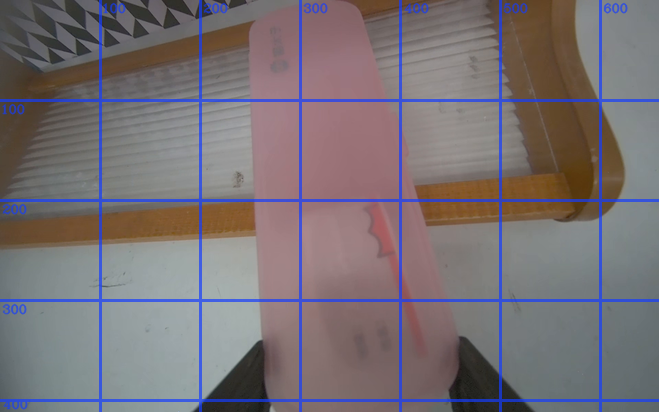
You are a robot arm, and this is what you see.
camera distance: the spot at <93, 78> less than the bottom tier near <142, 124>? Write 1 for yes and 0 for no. 0
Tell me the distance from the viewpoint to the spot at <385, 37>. about 6.7 in
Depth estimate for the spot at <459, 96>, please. about 5.7 in
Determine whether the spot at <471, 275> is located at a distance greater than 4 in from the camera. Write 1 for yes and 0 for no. 1
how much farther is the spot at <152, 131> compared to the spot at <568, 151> about 3.4 in
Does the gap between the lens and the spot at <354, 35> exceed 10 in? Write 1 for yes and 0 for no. 0
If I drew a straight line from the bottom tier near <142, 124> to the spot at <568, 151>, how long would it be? about 11.6 in
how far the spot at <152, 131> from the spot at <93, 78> about 4.8 in
